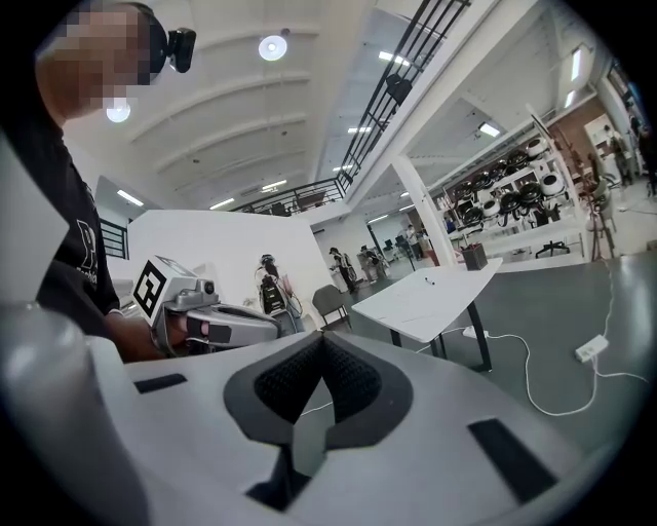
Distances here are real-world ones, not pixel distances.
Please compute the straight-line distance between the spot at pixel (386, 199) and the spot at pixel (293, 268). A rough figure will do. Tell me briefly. That's roughly 4.5 m.
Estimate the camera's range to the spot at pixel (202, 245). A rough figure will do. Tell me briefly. Close to 2.4 m.
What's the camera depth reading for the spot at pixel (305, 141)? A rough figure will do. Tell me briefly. The spot at pixel (305, 141) sits about 5.5 m away.
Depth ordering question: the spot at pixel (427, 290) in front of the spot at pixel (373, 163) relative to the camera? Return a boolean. true
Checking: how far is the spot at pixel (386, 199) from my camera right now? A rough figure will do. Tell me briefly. That's 5.3 m.
